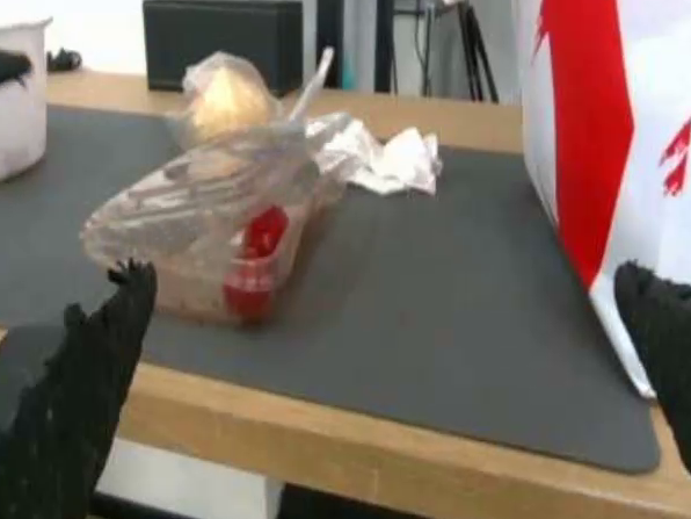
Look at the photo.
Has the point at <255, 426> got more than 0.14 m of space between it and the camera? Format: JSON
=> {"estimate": true}
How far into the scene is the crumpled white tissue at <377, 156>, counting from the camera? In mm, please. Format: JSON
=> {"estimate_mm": 471}
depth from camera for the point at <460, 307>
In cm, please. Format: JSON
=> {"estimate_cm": 31.2}
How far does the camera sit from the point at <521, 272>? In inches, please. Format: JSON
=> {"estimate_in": 13.8}
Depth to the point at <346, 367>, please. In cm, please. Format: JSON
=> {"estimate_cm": 26.5}
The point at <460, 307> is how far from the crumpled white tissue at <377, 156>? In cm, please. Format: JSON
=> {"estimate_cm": 18.4}
